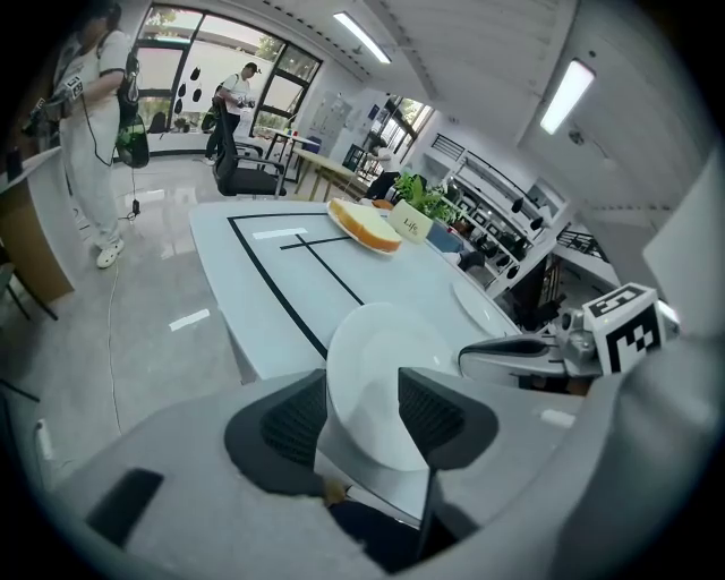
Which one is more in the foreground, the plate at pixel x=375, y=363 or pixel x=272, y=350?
pixel x=272, y=350
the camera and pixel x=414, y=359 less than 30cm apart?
Yes
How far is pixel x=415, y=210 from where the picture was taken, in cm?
41.2
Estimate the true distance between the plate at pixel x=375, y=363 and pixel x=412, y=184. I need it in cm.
46.8
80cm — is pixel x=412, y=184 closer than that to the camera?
Yes
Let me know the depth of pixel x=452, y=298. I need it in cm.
33.2
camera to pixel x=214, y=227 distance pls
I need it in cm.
16.1
